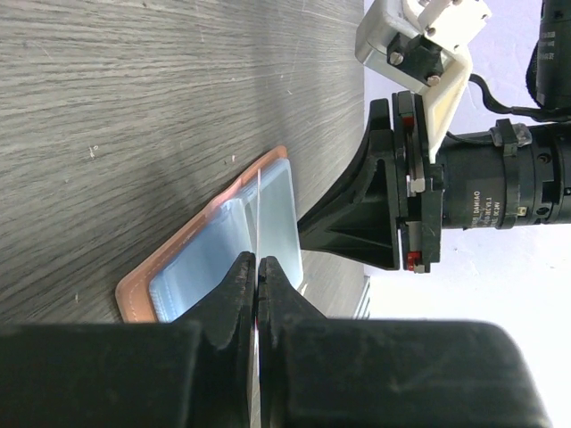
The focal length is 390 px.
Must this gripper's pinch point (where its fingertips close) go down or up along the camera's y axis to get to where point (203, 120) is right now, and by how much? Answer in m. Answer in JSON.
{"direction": "up", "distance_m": 0.063}

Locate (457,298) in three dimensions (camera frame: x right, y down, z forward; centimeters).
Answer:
(26.9, 13.3, 62.0)

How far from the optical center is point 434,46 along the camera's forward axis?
6.61 inches

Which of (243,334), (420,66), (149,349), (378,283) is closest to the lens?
(149,349)

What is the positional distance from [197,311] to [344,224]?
186 millimetres

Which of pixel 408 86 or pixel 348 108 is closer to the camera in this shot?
pixel 408 86

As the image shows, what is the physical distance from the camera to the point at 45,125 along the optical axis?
4.16 inches

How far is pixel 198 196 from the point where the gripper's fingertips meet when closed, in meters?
0.051

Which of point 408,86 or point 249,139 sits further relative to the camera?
point 249,139

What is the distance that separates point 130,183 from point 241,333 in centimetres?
8.6

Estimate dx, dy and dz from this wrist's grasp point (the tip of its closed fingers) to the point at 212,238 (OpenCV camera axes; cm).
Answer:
(-2.3, -0.7, 3.3)

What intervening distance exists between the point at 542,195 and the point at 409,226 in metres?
0.067

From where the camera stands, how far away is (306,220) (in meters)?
0.281

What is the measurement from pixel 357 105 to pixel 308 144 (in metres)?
0.198

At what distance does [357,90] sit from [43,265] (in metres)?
0.443

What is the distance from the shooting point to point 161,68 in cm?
15.1

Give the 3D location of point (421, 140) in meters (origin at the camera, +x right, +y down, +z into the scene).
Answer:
(0.069, -0.037, 0.201)

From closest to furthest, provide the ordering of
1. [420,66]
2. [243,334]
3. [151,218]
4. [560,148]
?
[243,334]
[151,218]
[420,66]
[560,148]

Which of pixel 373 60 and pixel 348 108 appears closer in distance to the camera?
pixel 373 60

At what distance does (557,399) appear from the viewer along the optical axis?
614 mm

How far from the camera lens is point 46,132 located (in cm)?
10.6

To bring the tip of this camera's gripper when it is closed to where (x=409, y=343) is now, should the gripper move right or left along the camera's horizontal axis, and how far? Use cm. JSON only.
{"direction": "right", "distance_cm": 2.3}

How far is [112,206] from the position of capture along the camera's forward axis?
0.431 feet

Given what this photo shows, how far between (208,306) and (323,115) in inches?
11.61

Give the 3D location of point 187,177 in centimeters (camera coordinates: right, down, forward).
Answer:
(-4.4, -1.6, 17.1)

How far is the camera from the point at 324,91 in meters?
0.357

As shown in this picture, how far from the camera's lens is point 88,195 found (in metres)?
0.122
